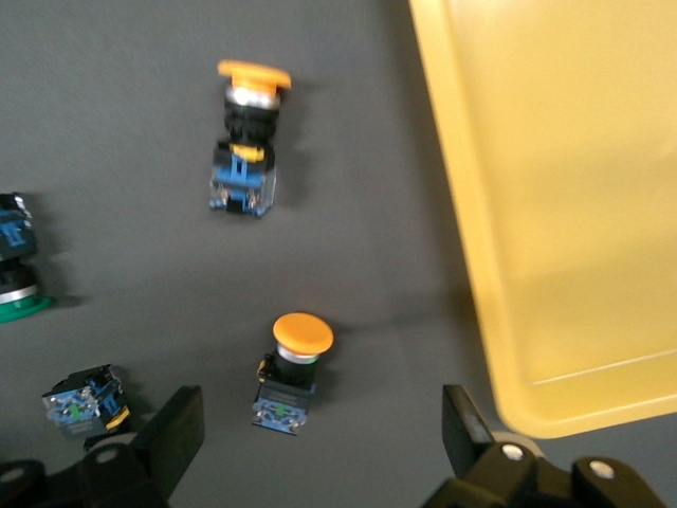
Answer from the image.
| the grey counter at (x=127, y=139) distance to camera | 25.1 cm. |
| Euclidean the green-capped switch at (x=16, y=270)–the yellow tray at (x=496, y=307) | 30.3 cm. |
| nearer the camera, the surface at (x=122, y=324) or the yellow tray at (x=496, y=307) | The yellow tray at (x=496, y=307). |
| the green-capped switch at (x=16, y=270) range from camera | 26.0 cm. |
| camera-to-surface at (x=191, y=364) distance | 30.1 cm. |
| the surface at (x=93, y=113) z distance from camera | 24.6 cm. |
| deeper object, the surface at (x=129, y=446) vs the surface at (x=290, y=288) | The surface at (x=290, y=288). |
